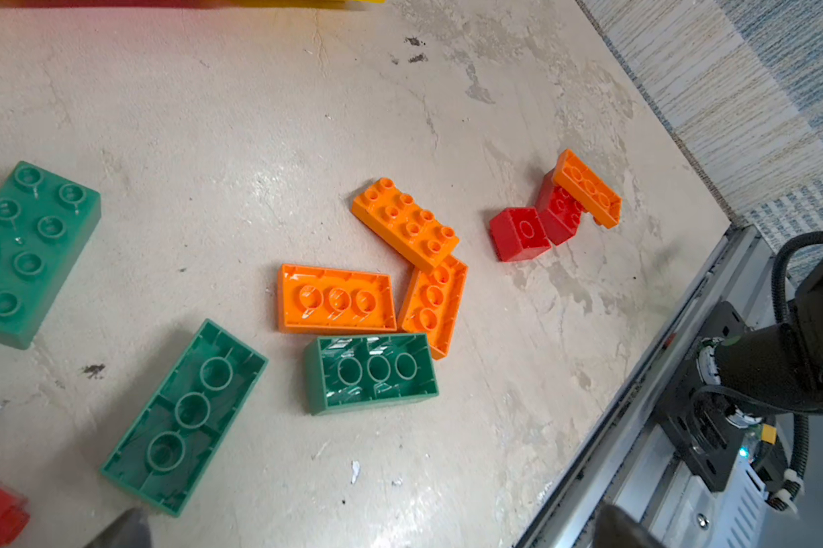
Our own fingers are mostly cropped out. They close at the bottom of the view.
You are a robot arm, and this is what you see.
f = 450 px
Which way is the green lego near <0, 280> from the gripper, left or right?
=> left
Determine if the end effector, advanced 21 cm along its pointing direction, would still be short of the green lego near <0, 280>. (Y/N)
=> N
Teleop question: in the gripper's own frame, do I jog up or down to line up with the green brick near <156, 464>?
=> down
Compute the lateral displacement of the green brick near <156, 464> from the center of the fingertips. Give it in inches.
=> 3.1 in to the left
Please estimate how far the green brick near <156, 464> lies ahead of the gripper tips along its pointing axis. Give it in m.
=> 0.061 m
